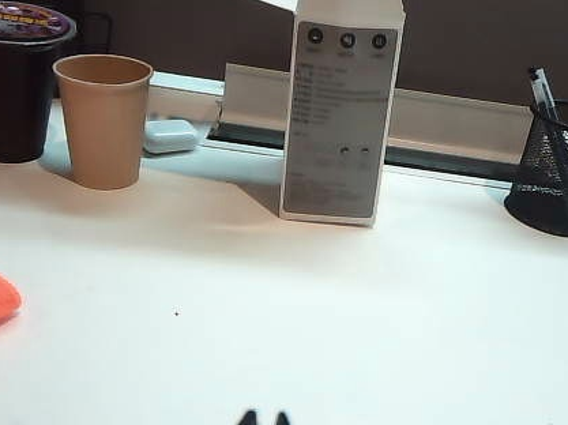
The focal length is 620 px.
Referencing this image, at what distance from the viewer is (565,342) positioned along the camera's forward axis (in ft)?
1.322

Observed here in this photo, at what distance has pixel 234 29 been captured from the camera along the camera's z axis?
70.1 centimetres

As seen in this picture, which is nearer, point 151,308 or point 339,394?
point 339,394

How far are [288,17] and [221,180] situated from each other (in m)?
0.240

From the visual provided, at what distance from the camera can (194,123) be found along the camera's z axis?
2.193 ft

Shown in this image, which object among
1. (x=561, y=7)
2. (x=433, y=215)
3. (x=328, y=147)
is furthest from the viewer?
(x=561, y=7)

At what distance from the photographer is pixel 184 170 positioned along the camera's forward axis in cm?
56.6

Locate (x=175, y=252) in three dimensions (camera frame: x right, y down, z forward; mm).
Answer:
(-77, 28, 449)

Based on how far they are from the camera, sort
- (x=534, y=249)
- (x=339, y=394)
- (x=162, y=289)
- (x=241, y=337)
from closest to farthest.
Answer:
(x=339, y=394) → (x=241, y=337) → (x=162, y=289) → (x=534, y=249)

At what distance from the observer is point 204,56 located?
0.720 m

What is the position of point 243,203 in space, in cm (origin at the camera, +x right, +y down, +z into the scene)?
(-3.4, -0.8, 52.3)

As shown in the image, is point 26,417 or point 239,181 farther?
point 239,181

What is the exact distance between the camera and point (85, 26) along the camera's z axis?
2.309ft

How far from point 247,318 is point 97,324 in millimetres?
88

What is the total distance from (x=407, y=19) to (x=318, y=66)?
0.283 metres

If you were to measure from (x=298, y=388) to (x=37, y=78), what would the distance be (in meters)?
0.325

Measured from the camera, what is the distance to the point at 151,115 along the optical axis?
0.677 meters

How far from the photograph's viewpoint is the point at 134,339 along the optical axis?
36.8cm

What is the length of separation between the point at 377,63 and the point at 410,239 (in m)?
0.148

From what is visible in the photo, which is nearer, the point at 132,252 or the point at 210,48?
the point at 132,252

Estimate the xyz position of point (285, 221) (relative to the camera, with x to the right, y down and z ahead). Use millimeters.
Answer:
(1, 7, 505)

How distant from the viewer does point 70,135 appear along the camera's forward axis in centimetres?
50.0

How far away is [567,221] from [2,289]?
0.445 m
